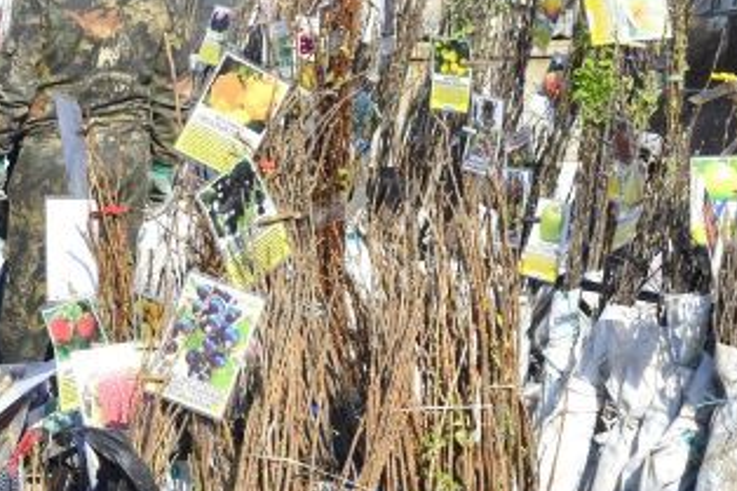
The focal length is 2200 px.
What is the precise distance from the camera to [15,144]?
6.57m

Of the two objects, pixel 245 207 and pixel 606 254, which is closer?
pixel 245 207

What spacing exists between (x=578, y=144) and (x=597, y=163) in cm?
15

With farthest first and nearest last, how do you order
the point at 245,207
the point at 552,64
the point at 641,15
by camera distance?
the point at 552,64
the point at 641,15
the point at 245,207

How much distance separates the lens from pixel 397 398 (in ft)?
13.8

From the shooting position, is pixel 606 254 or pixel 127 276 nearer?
pixel 127 276

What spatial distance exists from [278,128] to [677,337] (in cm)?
150

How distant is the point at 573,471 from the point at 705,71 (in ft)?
9.80

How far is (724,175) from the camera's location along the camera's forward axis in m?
5.76

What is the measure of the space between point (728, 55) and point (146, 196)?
8.97 feet

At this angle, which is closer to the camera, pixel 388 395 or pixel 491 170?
pixel 388 395

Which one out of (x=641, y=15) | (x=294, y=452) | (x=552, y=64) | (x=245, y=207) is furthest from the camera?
(x=552, y=64)

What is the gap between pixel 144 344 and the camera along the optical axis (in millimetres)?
4843

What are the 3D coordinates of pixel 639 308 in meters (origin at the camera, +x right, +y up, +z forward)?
(0.74, -0.17, 6.03)

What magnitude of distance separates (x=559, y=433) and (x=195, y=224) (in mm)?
1254

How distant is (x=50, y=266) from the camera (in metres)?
5.13

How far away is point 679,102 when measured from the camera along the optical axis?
624 cm

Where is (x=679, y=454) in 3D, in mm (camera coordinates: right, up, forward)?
(810, -545, 5708)

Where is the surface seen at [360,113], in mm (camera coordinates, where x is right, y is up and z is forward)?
(-22, 361, 6063)

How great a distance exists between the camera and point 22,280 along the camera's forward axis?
21.5 ft

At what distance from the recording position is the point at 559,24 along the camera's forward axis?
7.01m

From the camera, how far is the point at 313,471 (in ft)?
13.7

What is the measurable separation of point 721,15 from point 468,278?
14.4ft
